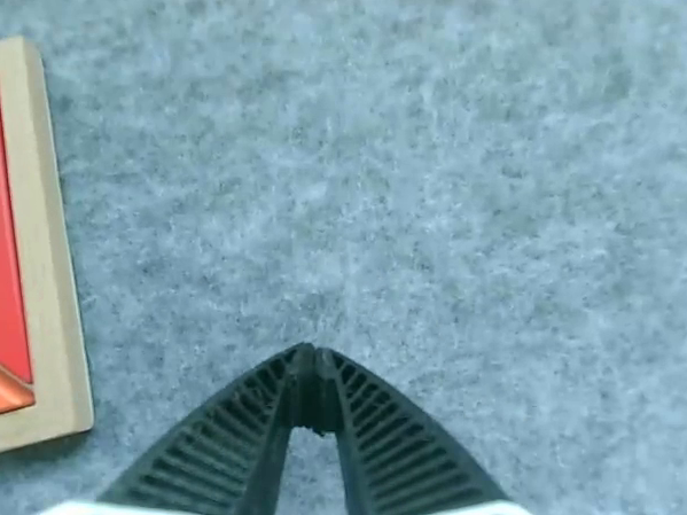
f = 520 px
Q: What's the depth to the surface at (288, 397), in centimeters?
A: 10.7 centimeters, roughly.
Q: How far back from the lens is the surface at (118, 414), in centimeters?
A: About 14.3 centimeters.
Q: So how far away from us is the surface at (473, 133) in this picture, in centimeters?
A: The camera is 14.5 centimeters from the surface at (473, 133).
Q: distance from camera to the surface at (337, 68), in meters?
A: It's about 0.154 meters away.
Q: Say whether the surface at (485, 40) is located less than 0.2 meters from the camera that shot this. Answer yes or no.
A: yes
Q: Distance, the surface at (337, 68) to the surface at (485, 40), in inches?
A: Around 1.7 inches.
